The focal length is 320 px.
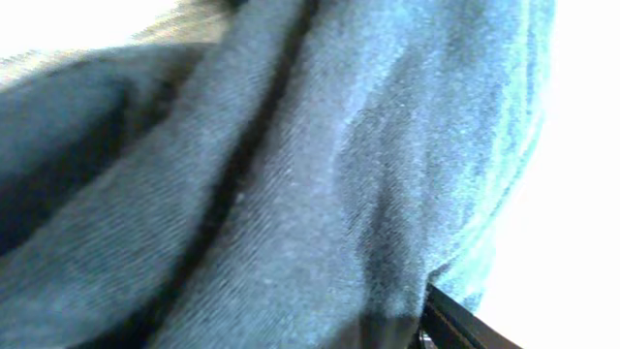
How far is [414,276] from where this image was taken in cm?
8.0

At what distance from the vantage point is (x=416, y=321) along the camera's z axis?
82 mm

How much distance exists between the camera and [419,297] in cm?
8.0

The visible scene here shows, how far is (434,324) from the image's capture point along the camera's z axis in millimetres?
74

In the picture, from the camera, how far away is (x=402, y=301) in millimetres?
79

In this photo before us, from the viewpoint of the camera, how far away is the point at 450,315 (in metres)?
0.067

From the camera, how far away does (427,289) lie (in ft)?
0.267

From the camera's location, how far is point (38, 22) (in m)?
0.091
